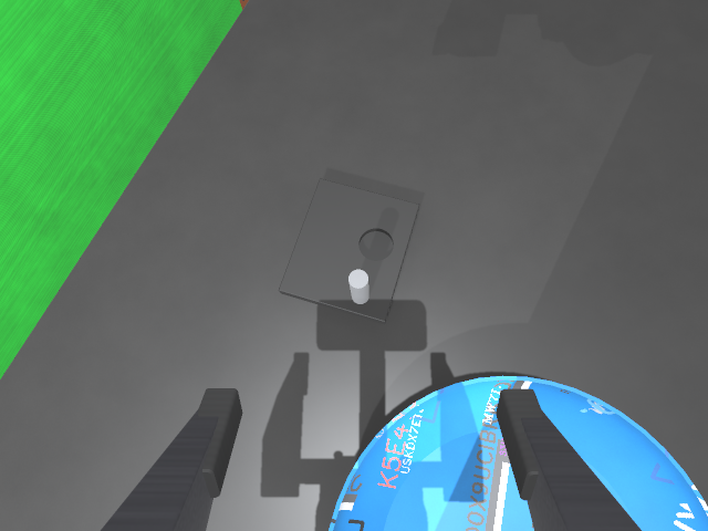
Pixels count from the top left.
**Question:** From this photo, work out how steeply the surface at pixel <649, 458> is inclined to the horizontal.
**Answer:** 48 degrees

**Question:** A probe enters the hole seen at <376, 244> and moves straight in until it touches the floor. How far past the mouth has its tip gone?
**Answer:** 0.5 cm

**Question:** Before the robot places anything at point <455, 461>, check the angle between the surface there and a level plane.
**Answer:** 0 degrees

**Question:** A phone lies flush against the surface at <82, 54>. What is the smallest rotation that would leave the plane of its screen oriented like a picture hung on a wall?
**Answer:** 0 degrees

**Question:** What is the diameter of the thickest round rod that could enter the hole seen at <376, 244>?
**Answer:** 2.3 cm

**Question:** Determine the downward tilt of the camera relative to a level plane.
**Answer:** 72 degrees

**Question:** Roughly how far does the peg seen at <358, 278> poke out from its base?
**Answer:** 3.8 cm

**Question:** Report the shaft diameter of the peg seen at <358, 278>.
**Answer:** 1.1 cm

